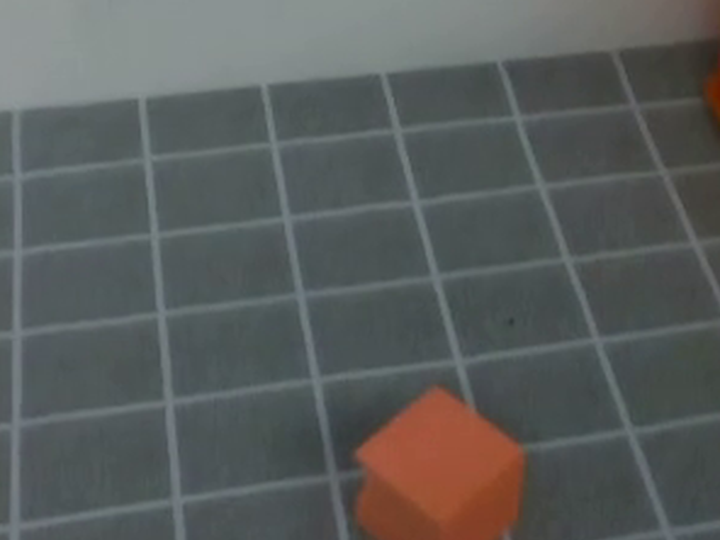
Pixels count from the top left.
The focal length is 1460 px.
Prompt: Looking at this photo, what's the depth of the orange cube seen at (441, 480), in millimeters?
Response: 433

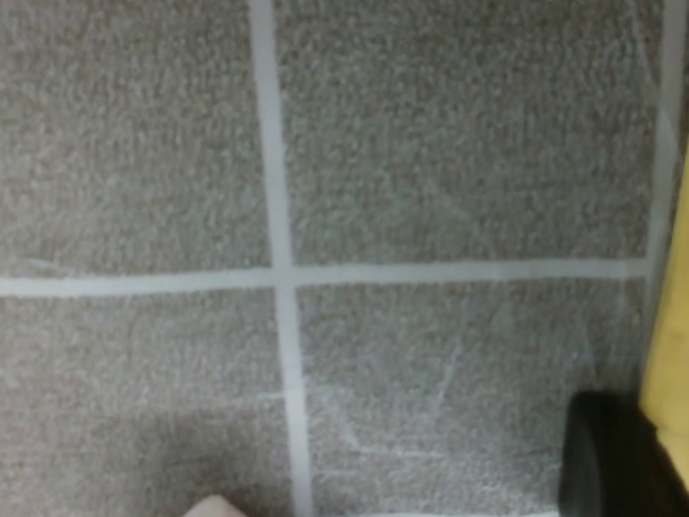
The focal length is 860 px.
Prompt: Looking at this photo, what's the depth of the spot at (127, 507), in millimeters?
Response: 133

